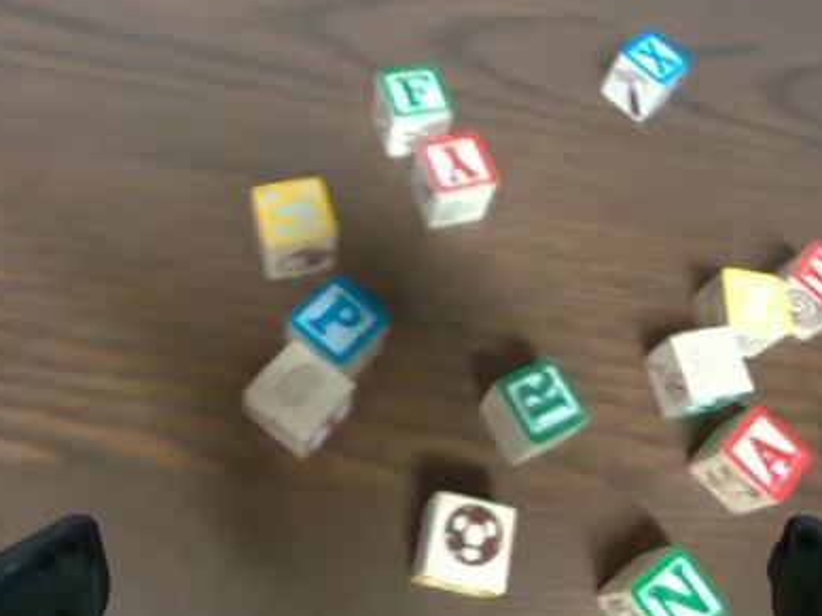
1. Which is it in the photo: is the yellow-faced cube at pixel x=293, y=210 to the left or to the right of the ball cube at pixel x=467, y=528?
left
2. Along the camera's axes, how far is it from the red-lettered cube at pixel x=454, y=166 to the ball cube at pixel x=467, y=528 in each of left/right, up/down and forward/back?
3 millimetres right, 144 millimetres down and 69 millimetres back
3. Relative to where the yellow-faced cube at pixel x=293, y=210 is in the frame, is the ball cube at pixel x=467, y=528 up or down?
down
